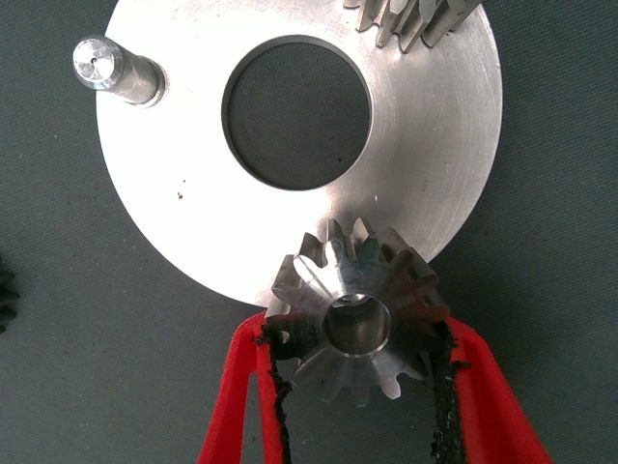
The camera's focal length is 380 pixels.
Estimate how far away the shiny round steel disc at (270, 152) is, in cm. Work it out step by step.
Actual size ≈ 13.5 cm
Opposite edges: (104, 152), (494, 152)
Apparent size = 494 - 104 = 390 px
Distance from the camera = focal length * actual size / apparent size = 380 * 13.5 / 390 = 13.2 cm
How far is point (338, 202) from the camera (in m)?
0.133
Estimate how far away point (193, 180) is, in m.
0.131
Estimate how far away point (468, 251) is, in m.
0.139
